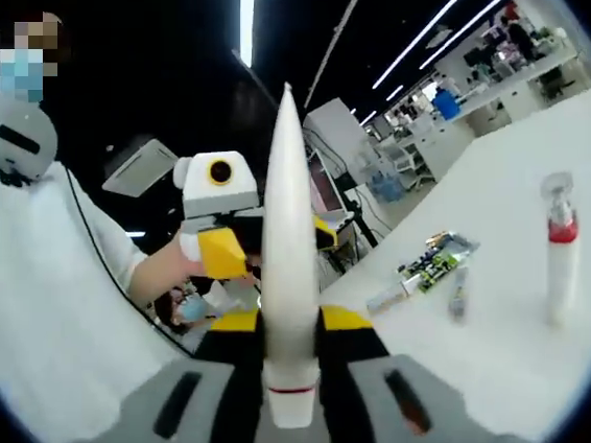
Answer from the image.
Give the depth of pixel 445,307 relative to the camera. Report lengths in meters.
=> 0.27 meters
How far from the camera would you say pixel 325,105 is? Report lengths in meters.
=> 4.58 meters
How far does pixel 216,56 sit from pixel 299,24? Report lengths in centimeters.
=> 118 centimeters
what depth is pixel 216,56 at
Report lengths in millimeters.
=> 1737 millimeters
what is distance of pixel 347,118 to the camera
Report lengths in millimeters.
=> 4563 millimeters
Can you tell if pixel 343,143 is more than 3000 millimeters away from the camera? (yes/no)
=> yes
